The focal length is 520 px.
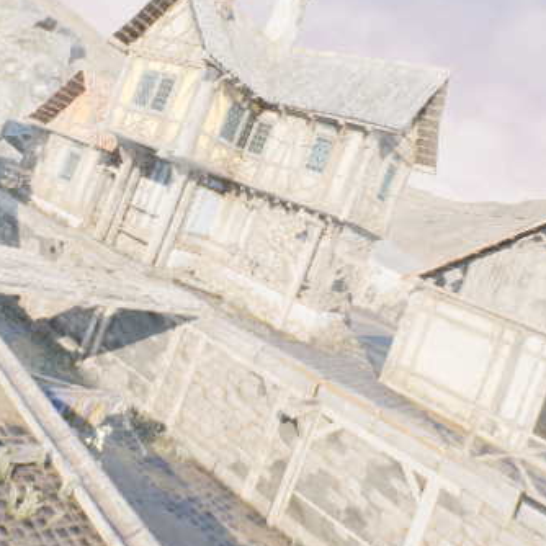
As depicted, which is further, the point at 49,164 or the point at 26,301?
the point at 49,164

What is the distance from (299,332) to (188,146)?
6.88 meters

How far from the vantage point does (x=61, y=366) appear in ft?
52.0

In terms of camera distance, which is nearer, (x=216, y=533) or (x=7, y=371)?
(x=7, y=371)

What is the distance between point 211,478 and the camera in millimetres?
13807

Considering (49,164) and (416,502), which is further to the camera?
(49,164)

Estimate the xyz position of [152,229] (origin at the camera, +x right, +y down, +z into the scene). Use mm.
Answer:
(-4448, -1672, 18818)

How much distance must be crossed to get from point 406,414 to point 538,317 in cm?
419

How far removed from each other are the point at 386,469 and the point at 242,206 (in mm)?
10028

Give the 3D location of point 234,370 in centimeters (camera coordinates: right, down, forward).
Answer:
(-107, 240, 1415)

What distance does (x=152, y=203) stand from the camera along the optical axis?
19.0 metres

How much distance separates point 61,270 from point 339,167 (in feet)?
29.4

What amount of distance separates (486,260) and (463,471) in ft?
19.0

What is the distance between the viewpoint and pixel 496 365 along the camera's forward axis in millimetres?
14652

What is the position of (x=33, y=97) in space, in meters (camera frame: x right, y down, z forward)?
(-23.17, -16.98, 46.58)

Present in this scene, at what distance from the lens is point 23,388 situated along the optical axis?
6688 mm

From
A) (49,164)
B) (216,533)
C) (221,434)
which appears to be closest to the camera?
(216,533)

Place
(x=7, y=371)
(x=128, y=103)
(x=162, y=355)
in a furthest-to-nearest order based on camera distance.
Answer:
(x=128, y=103)
(x=162, y=355)
(x=7, y=371)

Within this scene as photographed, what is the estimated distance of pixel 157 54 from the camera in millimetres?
16664

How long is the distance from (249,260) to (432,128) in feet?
26.6

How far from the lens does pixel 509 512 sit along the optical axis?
1098cm

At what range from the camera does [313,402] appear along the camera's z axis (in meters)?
12.4

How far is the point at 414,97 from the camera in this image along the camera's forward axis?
54.4 ft
